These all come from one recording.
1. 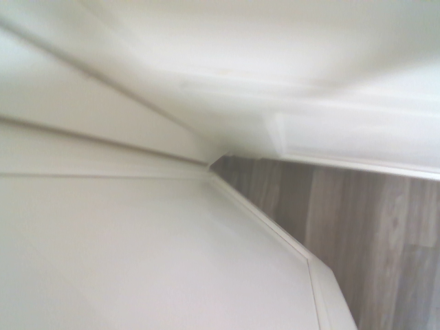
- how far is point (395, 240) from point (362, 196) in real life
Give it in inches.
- 4.7 in.
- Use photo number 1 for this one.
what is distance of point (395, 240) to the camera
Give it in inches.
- 36.4 in.
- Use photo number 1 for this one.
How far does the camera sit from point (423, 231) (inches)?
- 36.0 in.
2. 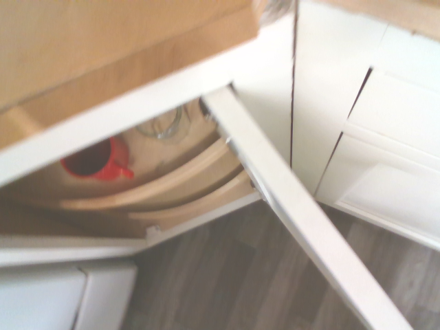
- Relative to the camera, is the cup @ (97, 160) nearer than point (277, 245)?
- Yep.
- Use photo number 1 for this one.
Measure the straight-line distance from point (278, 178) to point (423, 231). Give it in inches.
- 13.0 in.
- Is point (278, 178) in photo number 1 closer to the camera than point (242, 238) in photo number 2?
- Yep.
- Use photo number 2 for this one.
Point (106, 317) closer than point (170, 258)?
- Yep.
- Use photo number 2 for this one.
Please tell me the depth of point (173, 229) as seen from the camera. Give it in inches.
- 43.9 in.
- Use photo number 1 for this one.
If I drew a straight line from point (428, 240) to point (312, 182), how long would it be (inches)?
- 10.8 in.
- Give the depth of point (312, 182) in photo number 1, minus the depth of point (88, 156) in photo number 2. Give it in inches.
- 10.3 in.
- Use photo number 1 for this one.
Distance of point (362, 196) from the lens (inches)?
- 36.8 in.
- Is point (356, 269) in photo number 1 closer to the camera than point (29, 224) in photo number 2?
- Nope.
